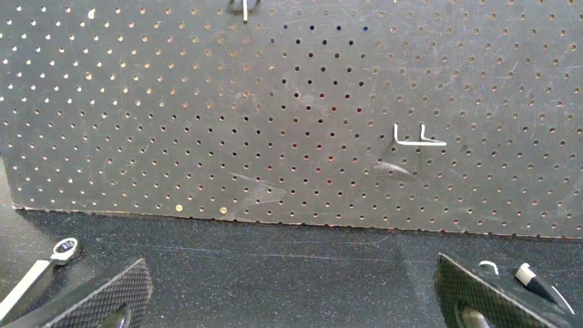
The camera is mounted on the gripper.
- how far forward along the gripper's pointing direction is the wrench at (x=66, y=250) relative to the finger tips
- 14.3 cm
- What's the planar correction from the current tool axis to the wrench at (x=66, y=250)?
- left by 23.3 cm, then down by 13.7 cm
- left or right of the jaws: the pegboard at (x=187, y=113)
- left
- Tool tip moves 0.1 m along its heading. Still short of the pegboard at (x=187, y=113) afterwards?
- yes
